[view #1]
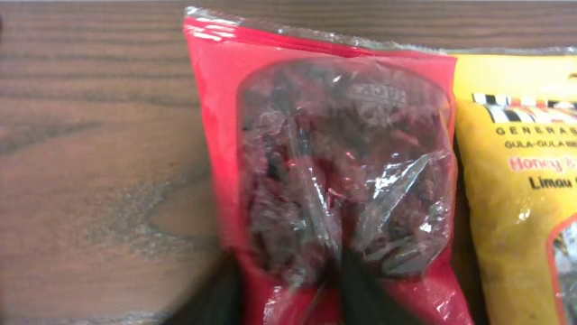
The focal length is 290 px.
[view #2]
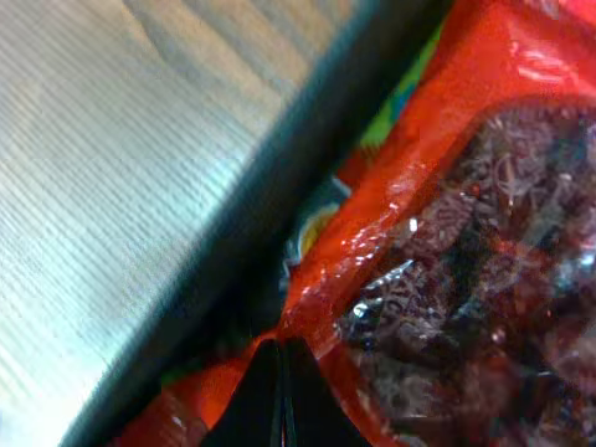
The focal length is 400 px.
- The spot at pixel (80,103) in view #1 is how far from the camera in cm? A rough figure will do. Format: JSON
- {"value_cm": 12}
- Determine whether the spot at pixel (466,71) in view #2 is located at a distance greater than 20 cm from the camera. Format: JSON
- {"value": false}
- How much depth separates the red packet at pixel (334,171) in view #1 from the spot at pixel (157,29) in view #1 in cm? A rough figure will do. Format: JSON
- {"value_cm": 5}
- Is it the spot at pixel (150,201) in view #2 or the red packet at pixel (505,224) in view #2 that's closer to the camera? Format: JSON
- {"value": "red packet at pixel (505,224) in view #2"}
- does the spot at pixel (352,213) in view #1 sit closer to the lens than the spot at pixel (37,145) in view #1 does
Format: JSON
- {"value": true}
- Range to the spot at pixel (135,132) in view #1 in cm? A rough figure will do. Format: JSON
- {"value_cm": 12}
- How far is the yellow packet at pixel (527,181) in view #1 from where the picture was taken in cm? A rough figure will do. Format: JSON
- {"value_cm": 11}
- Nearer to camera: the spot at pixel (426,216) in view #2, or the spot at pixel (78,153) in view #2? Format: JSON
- {"value": "spot at pixel (426,216) in view #2"}
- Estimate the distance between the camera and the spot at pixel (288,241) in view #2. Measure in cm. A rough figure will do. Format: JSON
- {"value_cm": 14}
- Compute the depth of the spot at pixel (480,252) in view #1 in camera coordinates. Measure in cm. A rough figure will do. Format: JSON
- {"value_cm": 11}
